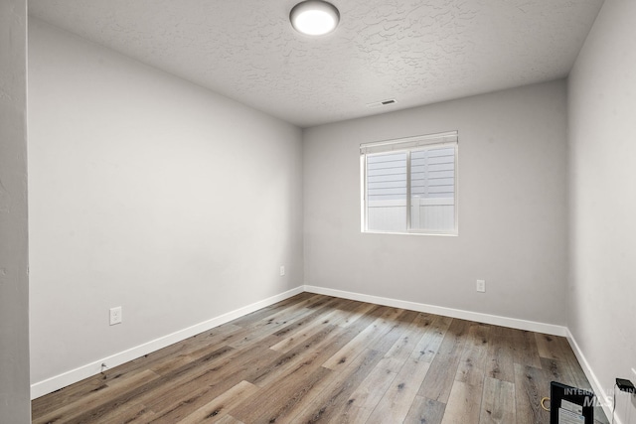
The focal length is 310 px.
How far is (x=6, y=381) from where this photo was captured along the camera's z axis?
89cm

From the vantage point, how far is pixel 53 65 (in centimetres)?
203

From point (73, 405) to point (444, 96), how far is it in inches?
156

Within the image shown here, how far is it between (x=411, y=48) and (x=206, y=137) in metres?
2.02

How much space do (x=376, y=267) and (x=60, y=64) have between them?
3.51 m

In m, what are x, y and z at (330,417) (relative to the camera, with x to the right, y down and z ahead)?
(0.07, 1.18, 1.77)

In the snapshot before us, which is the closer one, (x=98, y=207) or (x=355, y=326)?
(x=98, y=207)

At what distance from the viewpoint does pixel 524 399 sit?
1909 mm

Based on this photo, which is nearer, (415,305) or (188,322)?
(188,322)

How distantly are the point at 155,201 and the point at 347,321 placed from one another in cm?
222

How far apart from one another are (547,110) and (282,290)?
11.5 ft

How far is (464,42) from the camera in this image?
87.7 inches

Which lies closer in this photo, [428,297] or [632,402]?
[632,402]

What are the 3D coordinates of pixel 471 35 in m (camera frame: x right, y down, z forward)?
(1.07, -1.23, 2.14)

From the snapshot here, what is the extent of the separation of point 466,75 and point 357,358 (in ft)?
8.65

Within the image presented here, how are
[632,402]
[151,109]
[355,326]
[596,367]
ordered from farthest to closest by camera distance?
[355,326], [151,109], [596,367], [632,402]

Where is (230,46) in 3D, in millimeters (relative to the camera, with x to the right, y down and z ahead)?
(-652, -1229, 2279)

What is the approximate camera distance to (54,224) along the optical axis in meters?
2.03

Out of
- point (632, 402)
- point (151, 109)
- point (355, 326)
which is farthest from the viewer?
point (355, 326)

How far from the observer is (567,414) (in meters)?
1.40

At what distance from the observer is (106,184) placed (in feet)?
7.55

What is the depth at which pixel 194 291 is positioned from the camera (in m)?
2.94

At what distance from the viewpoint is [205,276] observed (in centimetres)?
304
